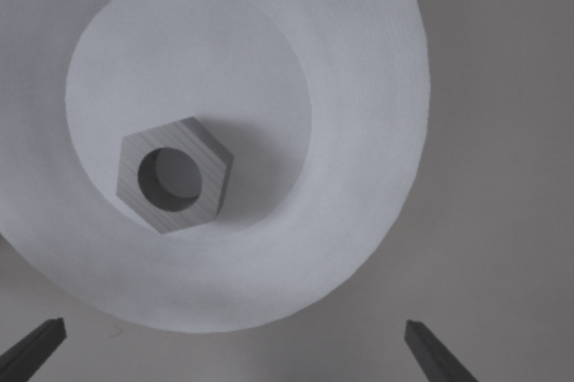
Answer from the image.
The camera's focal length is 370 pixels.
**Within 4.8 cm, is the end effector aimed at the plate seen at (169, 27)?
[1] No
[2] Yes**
1

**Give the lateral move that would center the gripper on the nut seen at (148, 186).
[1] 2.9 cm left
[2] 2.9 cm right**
1

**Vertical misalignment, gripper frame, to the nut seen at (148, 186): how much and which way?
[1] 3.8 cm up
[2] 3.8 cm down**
1

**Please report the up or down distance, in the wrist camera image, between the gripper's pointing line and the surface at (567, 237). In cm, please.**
1.8 cm up

